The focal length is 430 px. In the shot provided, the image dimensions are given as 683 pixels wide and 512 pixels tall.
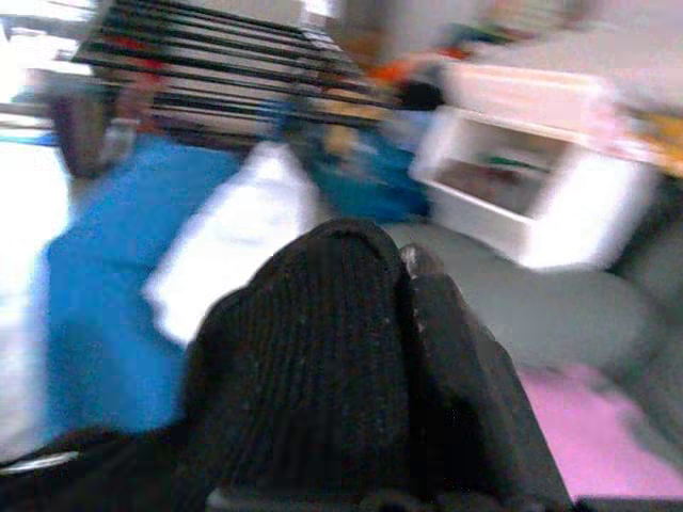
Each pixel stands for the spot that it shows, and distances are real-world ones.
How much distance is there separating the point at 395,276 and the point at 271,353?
2.6 cm

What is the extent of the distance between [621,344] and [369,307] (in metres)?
1.10

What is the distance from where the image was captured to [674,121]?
968 mm

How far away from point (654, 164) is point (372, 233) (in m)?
1.18

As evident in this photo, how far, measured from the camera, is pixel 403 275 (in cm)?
7.7

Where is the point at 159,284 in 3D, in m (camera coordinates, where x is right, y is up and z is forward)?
(-0.242, -0.044, 0.560)

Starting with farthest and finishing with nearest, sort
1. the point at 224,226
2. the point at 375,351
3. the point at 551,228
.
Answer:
the point at 551,228 > the point at 224,226 > the point at 375,351

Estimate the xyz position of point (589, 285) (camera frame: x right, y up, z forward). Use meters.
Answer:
(0.579, -0.082, 1.006)

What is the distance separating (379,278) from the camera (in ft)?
0.24

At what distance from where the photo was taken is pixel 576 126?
855 mm

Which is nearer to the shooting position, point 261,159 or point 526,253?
point 261,159

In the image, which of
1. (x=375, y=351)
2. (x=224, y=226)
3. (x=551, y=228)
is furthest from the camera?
(x=551, y=228)

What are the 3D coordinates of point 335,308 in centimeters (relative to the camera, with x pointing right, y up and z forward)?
(-0.1, -0.9, 6.6)

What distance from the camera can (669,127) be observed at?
97.2 centimetres

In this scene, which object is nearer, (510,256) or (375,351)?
(375,351)

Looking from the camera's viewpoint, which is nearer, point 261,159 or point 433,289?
point 433,289

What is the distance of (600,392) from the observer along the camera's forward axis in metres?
0.88

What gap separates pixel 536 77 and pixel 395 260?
3.177 ft

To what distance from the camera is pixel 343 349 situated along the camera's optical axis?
6.2cm

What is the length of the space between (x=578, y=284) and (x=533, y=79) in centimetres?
47.2

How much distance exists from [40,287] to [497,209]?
0.83m

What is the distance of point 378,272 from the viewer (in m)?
0.07

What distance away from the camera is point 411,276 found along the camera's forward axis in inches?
2.98
